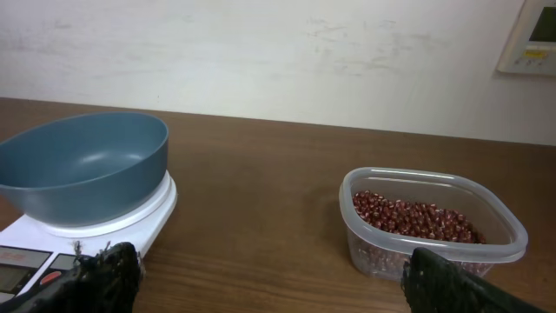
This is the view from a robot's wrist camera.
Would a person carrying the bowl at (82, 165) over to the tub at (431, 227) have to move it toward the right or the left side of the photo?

right

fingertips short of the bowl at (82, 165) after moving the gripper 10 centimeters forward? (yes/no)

Yes.

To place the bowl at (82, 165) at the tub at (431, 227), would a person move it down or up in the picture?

down

